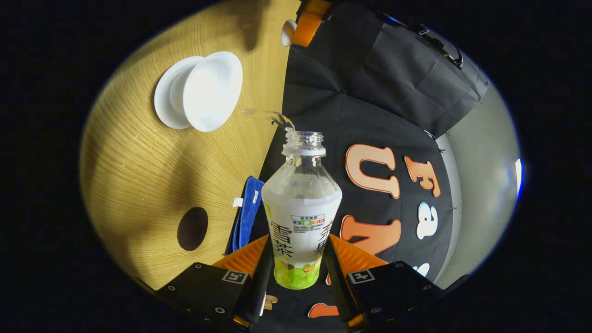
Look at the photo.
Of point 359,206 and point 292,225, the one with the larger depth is point 359,206.
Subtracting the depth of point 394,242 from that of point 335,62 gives 90 mm.
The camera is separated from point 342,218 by 540 mm.
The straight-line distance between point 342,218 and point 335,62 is 884 mm.
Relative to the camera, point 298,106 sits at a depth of 783 mm.
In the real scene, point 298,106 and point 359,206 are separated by 680 mm, point to point.
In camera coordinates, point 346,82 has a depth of 715 mm.
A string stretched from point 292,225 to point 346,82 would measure 941 mm.
